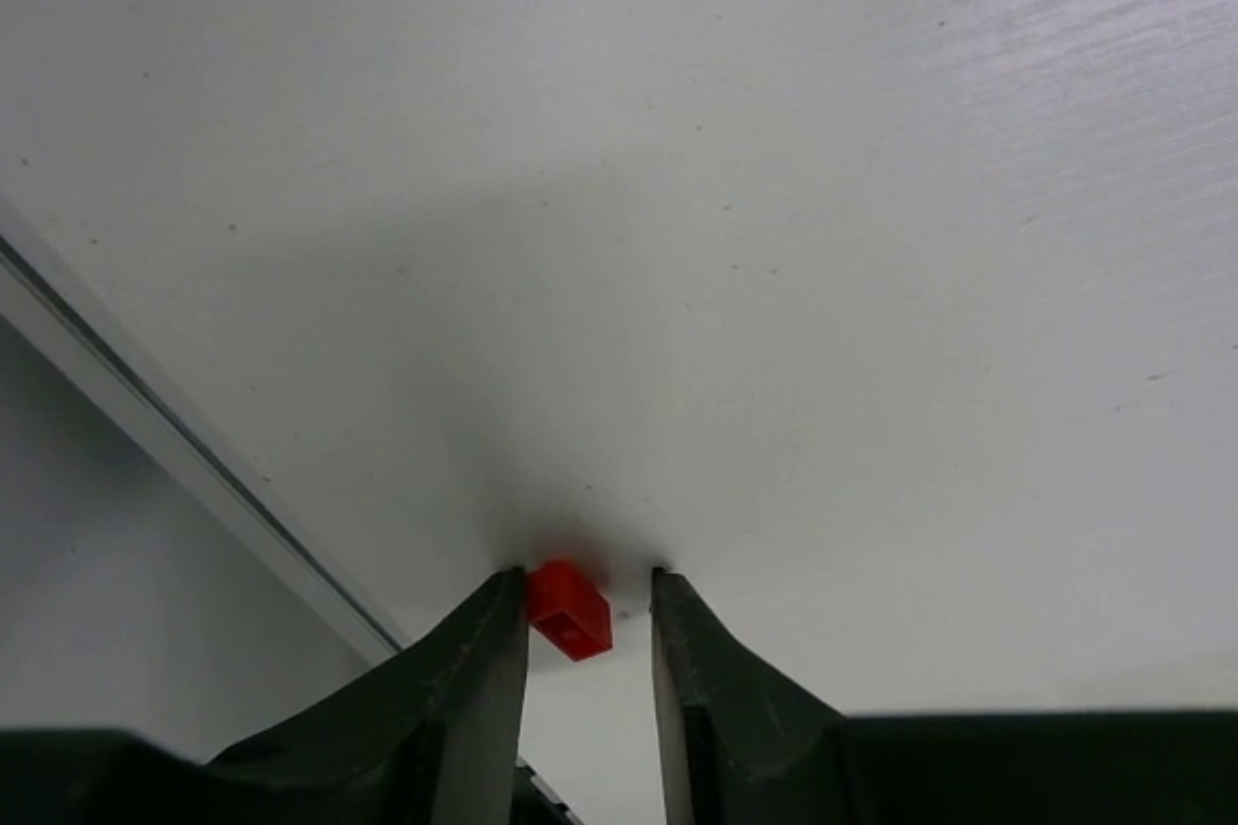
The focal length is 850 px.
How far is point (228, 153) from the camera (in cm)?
9.0
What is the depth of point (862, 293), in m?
0.11
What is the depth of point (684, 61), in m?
0.09
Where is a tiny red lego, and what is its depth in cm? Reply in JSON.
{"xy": [568, 606], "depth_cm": 14.0}
